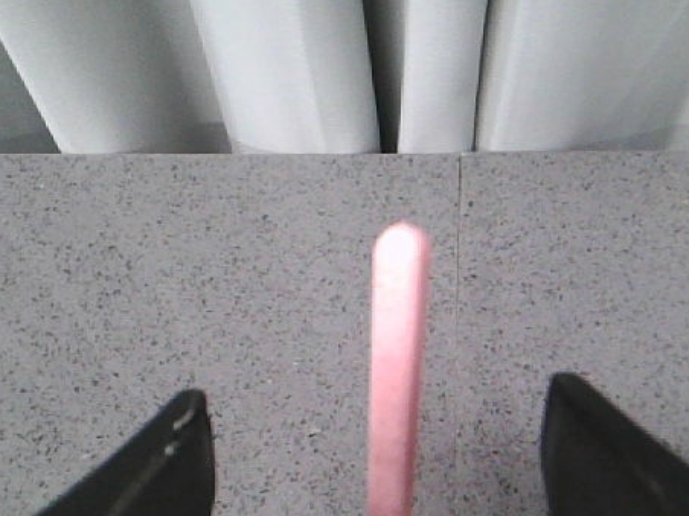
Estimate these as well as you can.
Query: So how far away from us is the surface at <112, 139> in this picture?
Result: 43.3 centimetres
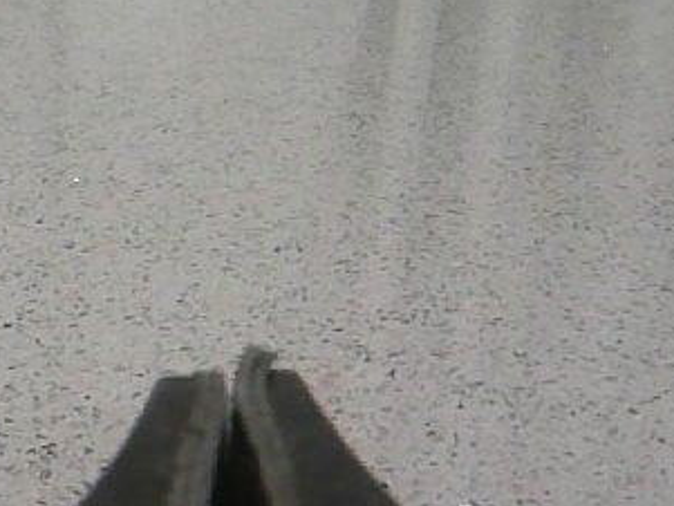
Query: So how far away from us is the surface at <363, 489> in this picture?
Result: 9.3 centimetres
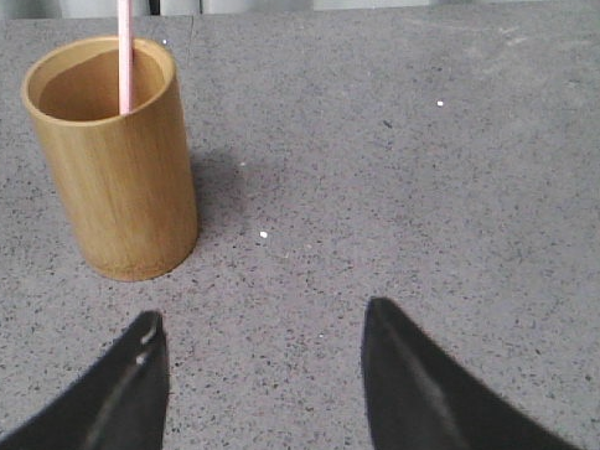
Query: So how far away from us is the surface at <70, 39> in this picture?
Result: 57.1 centimetres
